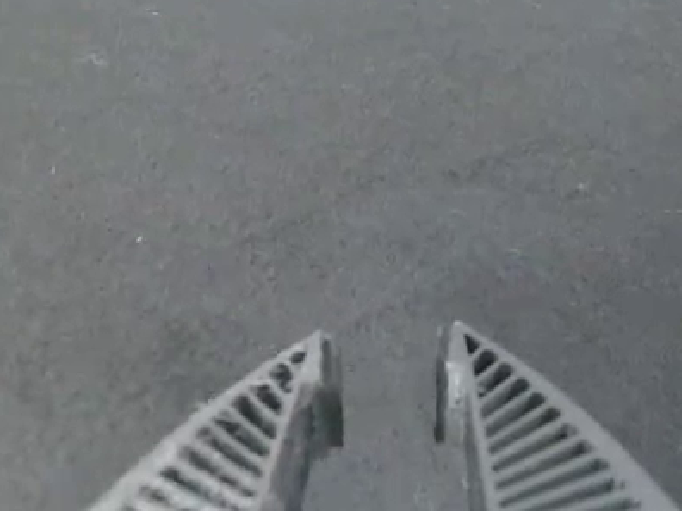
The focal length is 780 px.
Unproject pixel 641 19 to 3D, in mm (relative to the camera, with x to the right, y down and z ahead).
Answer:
(96, -76, 246)

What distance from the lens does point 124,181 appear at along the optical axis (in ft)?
0.851

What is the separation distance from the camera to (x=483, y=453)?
0.102m

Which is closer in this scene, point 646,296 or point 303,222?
point 646,296

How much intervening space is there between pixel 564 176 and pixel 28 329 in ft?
0.540

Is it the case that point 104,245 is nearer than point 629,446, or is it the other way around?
point 629,446

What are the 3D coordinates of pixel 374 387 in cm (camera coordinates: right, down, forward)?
(0.9, 3.5, 20.7)

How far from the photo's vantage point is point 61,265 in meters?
0.249

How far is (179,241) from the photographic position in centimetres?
24.3

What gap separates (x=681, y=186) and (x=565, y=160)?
1.30 inches

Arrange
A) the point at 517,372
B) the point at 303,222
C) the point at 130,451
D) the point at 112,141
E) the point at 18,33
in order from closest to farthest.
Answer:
the point at 517,372
the point at 130,451
the point at 303,222
the point at 112,141
the point at 18,33

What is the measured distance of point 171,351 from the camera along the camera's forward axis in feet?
0.741

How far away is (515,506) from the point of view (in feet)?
0.304

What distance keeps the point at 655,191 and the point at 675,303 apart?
0.114 feet

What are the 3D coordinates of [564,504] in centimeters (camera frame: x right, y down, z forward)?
(2.7, 3.0, 9.3)

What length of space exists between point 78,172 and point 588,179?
0.164m

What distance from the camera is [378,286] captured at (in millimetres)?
221

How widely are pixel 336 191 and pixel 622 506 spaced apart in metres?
0.160

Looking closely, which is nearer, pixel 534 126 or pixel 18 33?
pixel 534 126

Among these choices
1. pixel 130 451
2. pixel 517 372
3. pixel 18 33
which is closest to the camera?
pixel 517 372

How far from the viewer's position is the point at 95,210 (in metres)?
0.256

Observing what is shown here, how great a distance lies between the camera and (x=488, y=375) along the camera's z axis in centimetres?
11.9

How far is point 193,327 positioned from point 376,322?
0.174 feet
